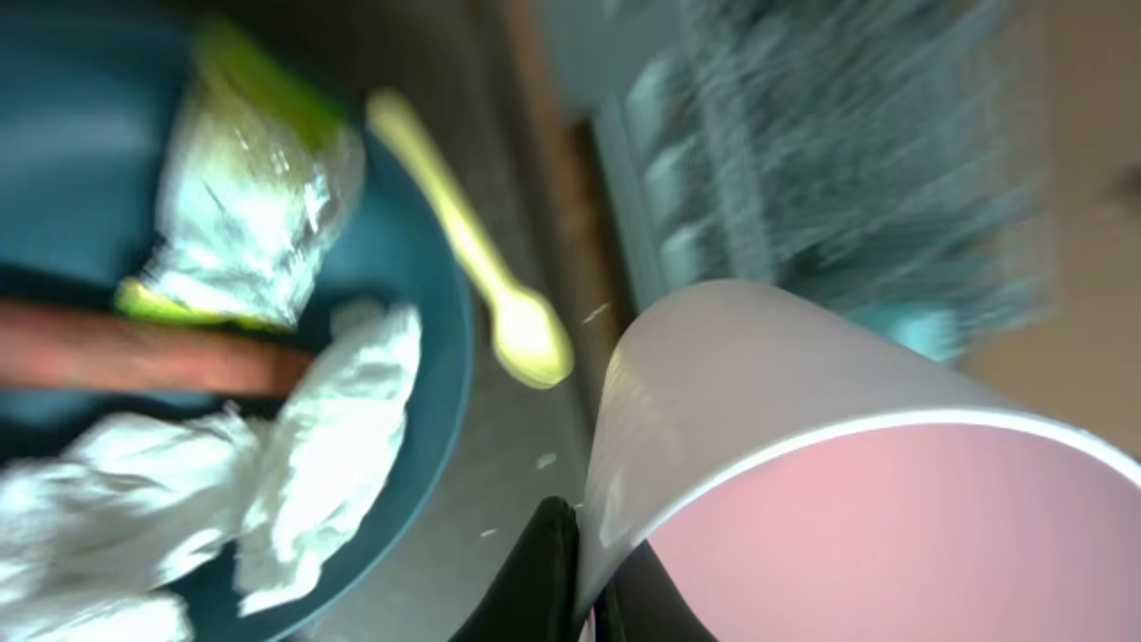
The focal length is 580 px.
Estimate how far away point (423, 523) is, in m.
0.28
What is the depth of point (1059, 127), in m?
0.64
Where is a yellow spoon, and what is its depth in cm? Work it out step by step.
Position in the image: (532, 345)
Endpoints: (391, 91), (552, 383)
Apparent span = √((552 − 391)² + (383 − 91)²) = 333 px
True span ≈ 16.3 cm
Distance = focal length × true span / apparent span = 580 × 16.3 / 333 = 28.4 cm
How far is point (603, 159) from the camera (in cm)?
32.8
